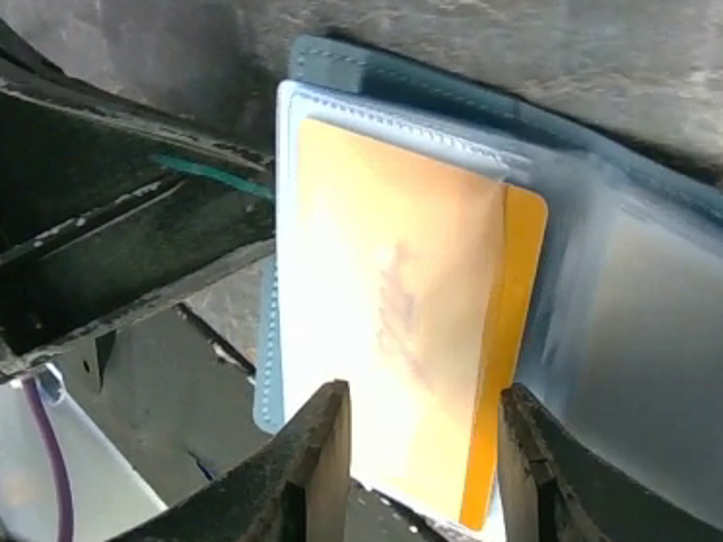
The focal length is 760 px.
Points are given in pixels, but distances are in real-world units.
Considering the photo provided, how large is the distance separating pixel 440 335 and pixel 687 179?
5.6 cm

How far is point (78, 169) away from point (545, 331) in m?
0.110

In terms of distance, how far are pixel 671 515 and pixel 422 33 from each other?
10.7cm

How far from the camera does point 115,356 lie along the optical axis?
32.8cm

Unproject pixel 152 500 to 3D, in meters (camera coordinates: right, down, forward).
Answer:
(-0.094, 0.104, 0.350)

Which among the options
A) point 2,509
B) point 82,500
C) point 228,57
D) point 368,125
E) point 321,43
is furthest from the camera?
point 2,509

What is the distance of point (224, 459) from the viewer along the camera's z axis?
11.10 inches

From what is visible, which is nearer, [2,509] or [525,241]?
[525,241]

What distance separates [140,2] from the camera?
22.9cm

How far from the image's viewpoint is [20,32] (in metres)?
0.300

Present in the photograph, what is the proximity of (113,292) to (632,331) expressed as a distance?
117 mm

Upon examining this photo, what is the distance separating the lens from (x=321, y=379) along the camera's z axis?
0.174 metres

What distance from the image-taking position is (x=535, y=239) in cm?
13.4

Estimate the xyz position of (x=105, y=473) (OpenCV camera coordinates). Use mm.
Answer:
(-126, 101, 386)

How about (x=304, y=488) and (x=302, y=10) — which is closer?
(x=304, y=488)

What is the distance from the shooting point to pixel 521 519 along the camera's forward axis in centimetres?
10.2

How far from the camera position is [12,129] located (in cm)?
17.8

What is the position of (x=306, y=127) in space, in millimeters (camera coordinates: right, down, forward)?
(-11, -28, 155)

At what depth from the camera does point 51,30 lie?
0.917 ft

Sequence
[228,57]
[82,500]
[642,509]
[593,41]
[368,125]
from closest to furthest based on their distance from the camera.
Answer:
[642,509]
[593,41]
[368,125]
[228,57]
[82,500]

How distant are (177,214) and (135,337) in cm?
14.6

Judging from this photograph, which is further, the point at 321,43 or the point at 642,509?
the point at 321,43

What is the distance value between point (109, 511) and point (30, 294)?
0.259 meters
